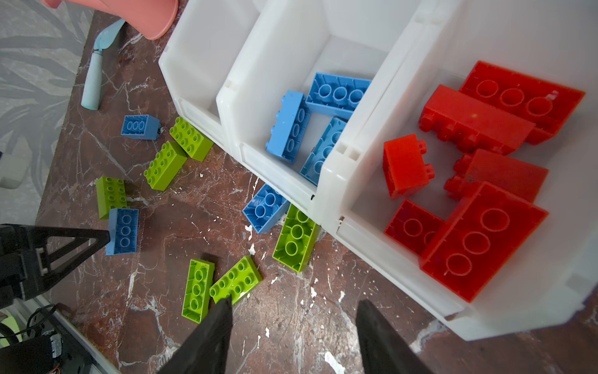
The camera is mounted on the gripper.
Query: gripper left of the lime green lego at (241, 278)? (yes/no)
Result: No
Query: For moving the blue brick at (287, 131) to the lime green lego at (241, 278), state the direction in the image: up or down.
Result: Down
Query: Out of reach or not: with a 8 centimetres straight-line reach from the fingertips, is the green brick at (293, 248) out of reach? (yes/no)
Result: Yes
